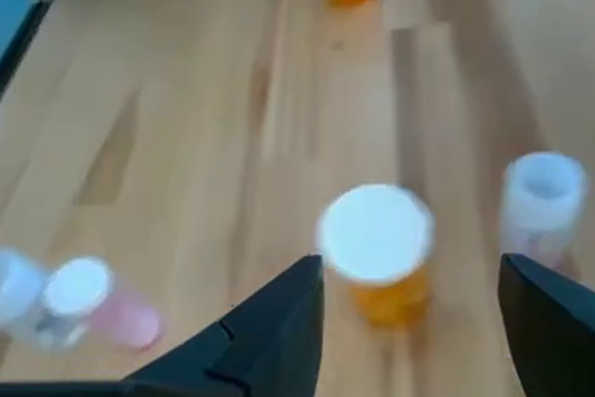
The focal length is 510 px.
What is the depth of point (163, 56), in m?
0.404
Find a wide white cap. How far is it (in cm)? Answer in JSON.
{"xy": [374, 253], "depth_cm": 20.6}
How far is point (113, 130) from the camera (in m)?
0.364
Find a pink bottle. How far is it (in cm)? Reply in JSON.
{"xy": [94, 302], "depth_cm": 22.0}
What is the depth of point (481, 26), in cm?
37.0
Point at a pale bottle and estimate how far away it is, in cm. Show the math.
Position in the image: (541, 203)
Edges: (502, 194), (578, 217)
Size in pixels = sqrt((578 - 502)^2 + (217 - 194)^2) = 79 px
Real size ≈ 3.3 cm
Distance from the camera = focal length * real size / size in pixels = 510 * 3.3 / 79 = 21.3 cm
